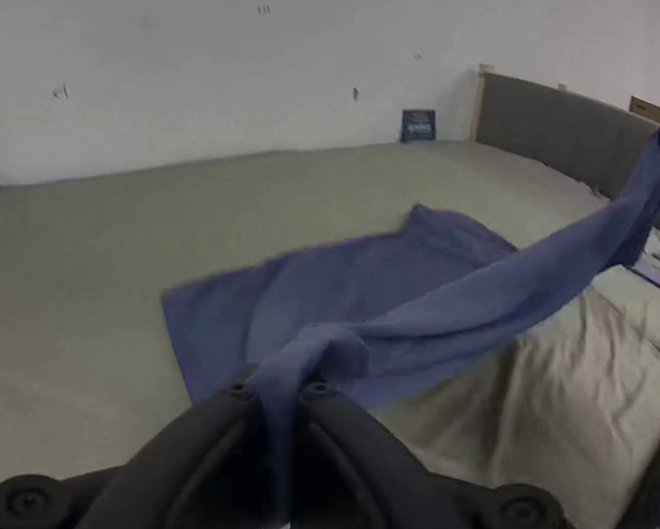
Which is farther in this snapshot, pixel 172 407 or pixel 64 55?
pixel 64 55

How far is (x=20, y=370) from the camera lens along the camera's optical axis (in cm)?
29.2

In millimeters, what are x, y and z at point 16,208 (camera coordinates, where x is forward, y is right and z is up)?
(610, -784, 120)

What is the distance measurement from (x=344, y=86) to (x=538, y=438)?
1133 millimetres

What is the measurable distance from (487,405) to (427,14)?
1.300 meters

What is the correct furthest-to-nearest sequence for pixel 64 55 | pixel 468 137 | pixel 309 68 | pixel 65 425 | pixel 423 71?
1. pixel 468 137
2. pixel 423 71
3. pixel 309 68
4. pixel 64 55
5. pixel 65 425

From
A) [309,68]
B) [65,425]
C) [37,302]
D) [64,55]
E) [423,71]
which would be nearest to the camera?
[65,425]

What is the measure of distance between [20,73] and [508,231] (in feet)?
4.493

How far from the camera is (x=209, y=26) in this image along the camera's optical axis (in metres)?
0.796

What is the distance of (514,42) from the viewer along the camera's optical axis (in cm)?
125.8

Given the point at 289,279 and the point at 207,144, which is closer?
the point at 289,279

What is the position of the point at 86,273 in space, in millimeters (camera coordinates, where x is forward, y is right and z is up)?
(459, -389, -24)

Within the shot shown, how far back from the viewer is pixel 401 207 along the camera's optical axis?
2.471 feet

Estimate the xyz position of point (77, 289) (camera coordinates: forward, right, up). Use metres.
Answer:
(0.424, -0.376, -0.048)

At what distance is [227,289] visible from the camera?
0.467 metres

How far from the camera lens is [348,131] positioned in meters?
1.189

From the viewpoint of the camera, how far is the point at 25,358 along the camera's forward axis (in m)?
0.306

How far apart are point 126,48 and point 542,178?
1336mm

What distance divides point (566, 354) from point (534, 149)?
95.6 centimetres

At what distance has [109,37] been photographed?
685mm

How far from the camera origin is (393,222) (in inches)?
27.16

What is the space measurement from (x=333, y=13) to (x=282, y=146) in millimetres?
491

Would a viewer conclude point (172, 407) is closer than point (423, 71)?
Yes
